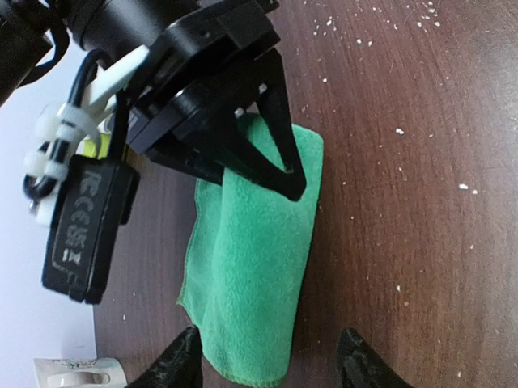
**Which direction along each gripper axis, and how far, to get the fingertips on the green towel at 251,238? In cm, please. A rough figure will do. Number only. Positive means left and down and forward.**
[1, -2, 5]

